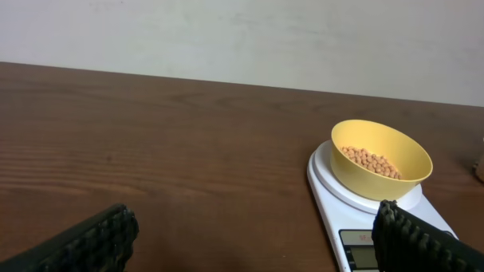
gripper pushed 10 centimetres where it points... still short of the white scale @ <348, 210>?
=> yes
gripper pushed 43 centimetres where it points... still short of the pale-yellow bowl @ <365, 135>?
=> no
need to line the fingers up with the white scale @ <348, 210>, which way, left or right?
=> right
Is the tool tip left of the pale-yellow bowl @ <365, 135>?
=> yes
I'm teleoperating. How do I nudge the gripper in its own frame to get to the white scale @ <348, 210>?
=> right: 10.4 centimetres, down: 14.3 centimetres and forward: 15.4 centimetres
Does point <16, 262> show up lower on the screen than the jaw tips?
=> yes
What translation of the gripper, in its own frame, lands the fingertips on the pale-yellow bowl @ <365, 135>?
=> right: 15.2 centimetres, down: 9.6 centimetres and forward: 25.4 centimetres
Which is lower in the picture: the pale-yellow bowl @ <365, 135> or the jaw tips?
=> the jaw tips
